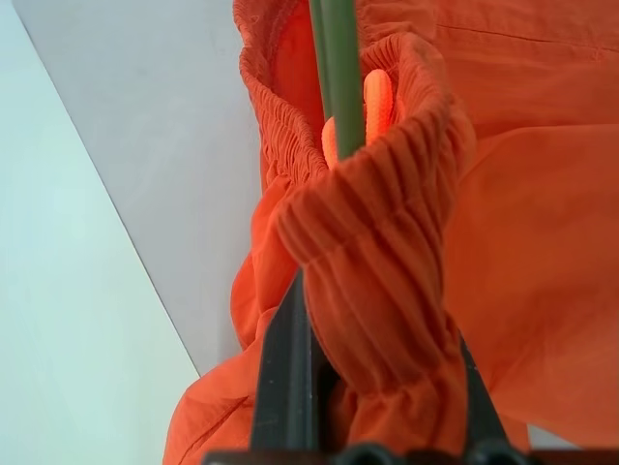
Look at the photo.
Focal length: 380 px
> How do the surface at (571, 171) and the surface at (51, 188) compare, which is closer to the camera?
the surface at (571, 171)
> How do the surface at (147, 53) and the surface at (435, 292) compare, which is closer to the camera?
the surface at (435, 292)
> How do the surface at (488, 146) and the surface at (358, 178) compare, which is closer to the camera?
the surface at (358, 178)
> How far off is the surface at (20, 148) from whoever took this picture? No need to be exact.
31 centimeters
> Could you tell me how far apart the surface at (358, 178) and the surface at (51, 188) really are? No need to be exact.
31 centimeters
